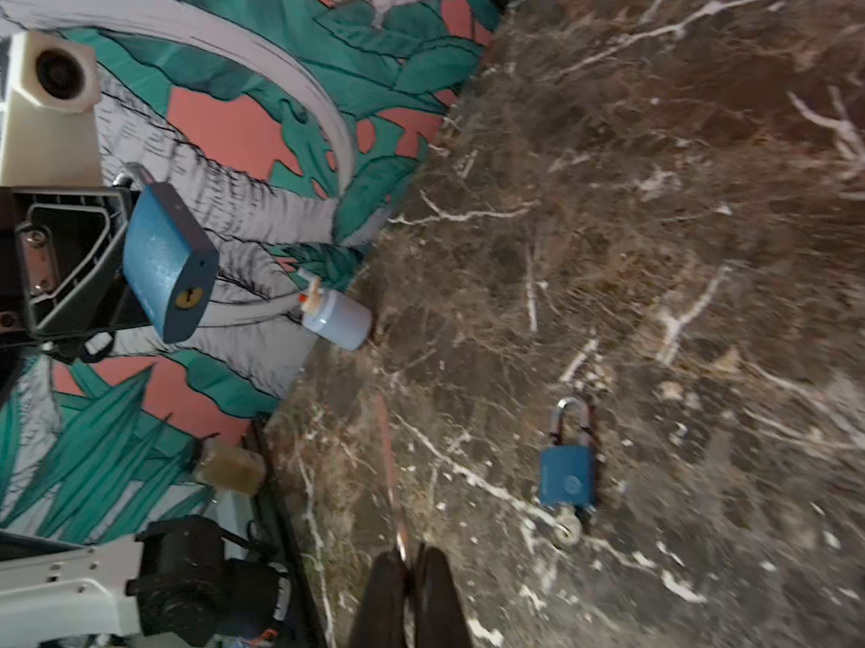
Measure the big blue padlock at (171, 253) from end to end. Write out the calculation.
Actual span: about 5.4 cm
Endpoints: (166, 341), (175, 191)
Span in the image = sqrt((175 - 166)^2 + (341 - 191)^2) = 150 px
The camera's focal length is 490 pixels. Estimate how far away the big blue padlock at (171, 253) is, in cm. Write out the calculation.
Distance = focal length * actual span / span in the image = 490 * 5.4 / 150 = 17.6 cm
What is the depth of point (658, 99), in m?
0.42
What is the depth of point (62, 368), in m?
0.66
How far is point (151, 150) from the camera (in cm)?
62.6
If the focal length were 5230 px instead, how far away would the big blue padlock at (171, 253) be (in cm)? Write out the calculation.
Distance = focal length * actual span / span in the image = 5230 * 5.4 / 150 = 188.3 cm
